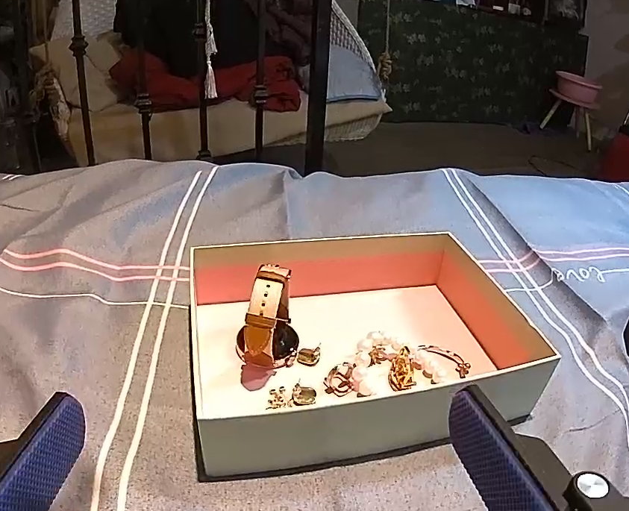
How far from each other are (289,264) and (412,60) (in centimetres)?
234.8

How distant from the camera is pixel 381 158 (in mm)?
2015

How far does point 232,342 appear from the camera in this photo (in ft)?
0.974

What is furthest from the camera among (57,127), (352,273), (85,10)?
(85,10)

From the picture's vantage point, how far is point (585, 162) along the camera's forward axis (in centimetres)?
231.2

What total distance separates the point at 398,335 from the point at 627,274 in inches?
10.57

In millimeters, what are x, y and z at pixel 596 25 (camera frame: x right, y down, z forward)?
(2115, -1665, 2584)

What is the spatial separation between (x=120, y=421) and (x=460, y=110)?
2.727 meters

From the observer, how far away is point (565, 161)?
7.452 feet

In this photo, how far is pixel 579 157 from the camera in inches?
94.83

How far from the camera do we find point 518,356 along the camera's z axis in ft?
0.879

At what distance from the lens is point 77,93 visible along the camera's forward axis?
4.090 feet

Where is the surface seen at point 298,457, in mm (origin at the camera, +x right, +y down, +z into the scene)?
(-7, 99, 210)

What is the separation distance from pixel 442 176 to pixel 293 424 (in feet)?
1.400

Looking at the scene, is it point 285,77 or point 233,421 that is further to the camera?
point 285,77

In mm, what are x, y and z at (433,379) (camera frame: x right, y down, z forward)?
(77, 78, 279)

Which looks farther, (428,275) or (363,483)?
(428,275)

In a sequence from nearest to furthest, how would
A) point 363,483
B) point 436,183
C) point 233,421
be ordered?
1. point 233,421
2. point 363,483
3. point 436,183

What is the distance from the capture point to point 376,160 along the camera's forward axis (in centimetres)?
199.2

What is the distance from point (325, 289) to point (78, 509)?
0.232 meters

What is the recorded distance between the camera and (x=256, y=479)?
0.680 ft

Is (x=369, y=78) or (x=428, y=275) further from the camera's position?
(x=369, y=78)

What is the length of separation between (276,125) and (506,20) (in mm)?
1992
